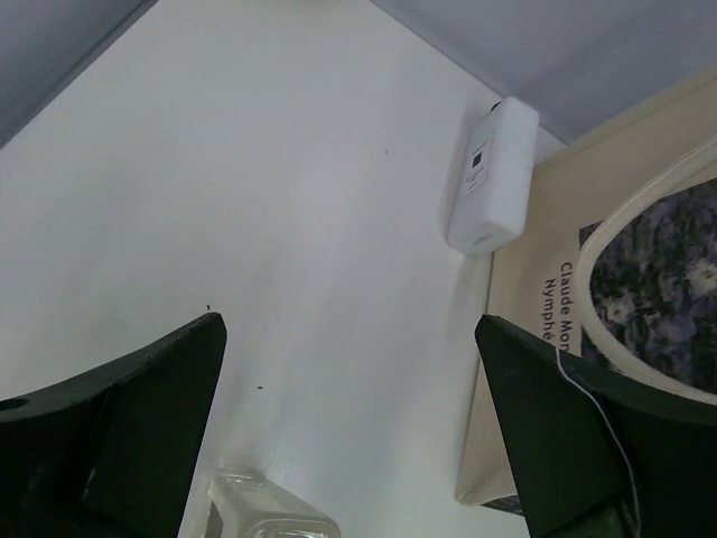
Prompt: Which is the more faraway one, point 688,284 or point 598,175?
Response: point 598,175

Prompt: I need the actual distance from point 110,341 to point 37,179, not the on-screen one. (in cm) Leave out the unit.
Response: 14

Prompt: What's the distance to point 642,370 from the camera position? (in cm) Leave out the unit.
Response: 27

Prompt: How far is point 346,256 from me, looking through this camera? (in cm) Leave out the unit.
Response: 41

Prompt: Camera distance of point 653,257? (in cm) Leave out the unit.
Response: 35

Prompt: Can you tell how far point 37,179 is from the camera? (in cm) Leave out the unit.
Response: 33

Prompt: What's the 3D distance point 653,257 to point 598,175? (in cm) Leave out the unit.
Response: 11

